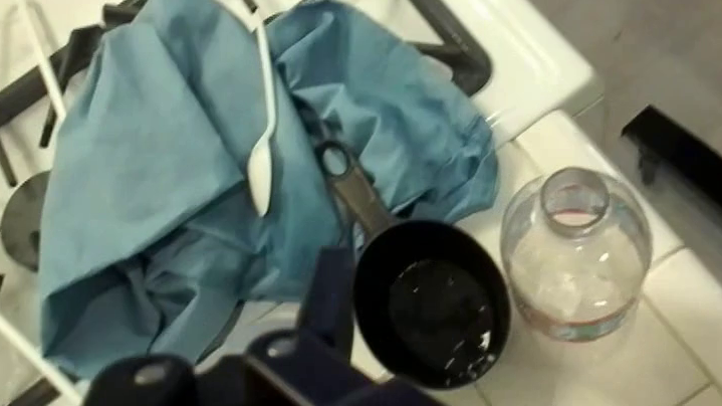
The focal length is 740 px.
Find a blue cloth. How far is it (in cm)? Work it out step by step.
Position in the image: (164, 251)
Opposite edges: (42, 243), (413, 49)
Apparent size = √((413 − 42)² + (243 − 49)²) = 419 px
Physical size ≈ 26.6 cm
Distance from the camera = focal length × physical size / apparent size = 740 × 26.6 / 419 = 47.0 cm
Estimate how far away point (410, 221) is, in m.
0.44
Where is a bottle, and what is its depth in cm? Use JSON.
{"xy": [574, 224], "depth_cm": 27.3}
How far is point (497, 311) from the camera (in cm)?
44.3
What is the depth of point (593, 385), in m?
0.43
